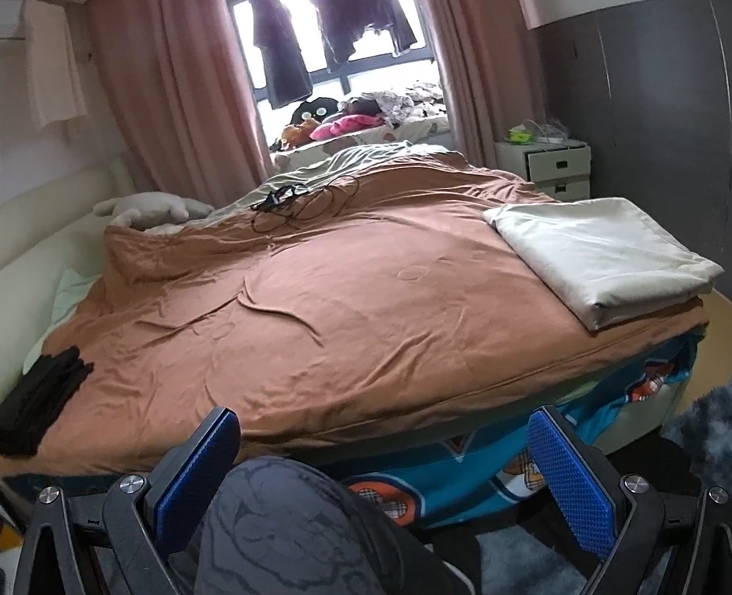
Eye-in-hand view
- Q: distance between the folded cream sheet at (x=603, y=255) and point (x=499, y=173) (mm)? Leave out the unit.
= 778
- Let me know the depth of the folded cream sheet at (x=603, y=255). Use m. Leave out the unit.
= 0.450
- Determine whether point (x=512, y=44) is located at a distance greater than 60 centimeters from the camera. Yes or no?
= yes
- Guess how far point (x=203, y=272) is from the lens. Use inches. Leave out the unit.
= 41.1
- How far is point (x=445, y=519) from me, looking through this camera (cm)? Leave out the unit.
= 49.9
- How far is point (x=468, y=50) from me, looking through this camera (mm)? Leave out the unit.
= 1500
